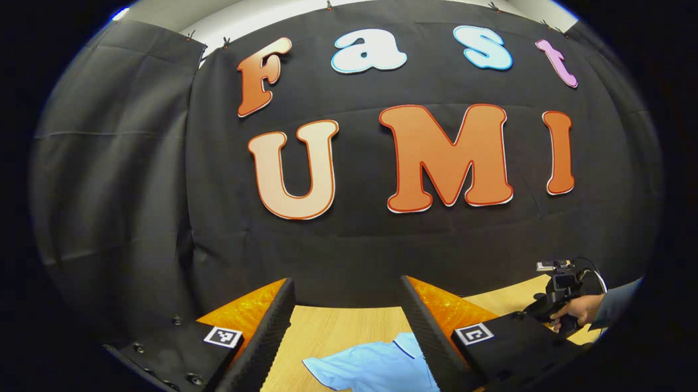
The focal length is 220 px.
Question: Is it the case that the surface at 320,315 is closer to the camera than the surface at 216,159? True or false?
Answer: True

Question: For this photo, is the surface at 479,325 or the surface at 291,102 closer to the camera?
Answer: The surface at 479,325

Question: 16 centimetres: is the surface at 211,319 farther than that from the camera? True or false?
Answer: False

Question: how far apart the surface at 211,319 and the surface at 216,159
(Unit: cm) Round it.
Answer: Around 81 centimetres

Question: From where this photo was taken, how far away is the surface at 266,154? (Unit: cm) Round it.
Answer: Around 67 centimetres

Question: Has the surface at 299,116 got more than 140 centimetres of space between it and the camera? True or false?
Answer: False

